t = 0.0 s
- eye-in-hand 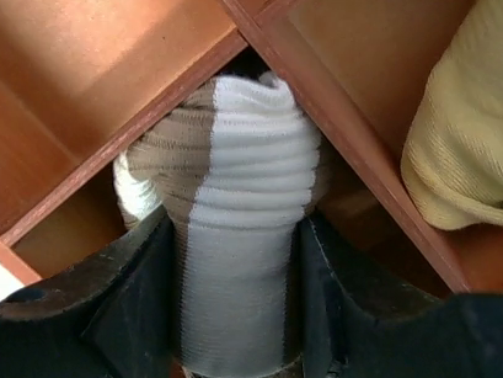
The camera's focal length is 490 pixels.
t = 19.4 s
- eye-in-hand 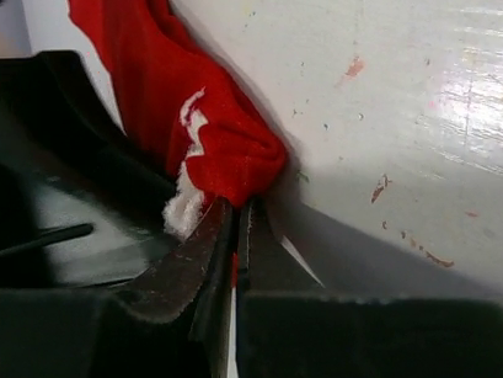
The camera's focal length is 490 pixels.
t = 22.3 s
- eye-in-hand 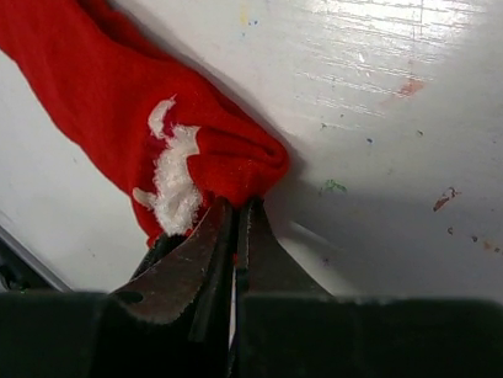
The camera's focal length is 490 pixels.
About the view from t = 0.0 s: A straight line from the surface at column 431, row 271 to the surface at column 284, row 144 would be 2.5 inches long.
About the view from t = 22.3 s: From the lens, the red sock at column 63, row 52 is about 6.8 inches away.
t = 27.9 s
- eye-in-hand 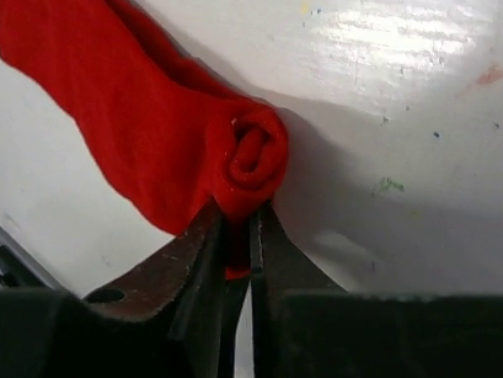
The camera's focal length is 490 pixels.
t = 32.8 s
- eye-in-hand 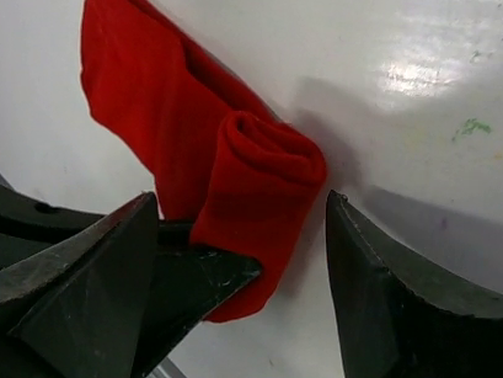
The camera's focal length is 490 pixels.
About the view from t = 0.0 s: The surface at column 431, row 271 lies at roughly 5.4 inches from the camera.
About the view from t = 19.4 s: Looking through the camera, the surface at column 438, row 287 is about 3.9 inches away.
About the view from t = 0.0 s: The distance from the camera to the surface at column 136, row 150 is 4.7 inches.
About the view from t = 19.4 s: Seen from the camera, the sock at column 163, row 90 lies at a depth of 7.0 inches.
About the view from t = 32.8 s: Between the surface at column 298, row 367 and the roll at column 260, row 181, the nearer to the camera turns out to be the roll at column 260, row 181.
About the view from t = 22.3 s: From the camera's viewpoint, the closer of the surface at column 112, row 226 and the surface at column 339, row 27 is the surface at column 339, row 27.
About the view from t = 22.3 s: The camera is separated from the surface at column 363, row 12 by 3.8 inches.
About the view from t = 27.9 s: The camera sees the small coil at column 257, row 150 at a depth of 5.6 inches.
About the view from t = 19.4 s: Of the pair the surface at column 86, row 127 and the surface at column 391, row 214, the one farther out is the surface at column 86, row 127.
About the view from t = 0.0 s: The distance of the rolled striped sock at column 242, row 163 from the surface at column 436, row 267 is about 2.1 inches.
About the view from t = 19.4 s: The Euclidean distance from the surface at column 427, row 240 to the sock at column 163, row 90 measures 4.5 inches.
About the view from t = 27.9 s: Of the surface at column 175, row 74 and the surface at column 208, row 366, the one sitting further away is the surface at column 175, row 74.
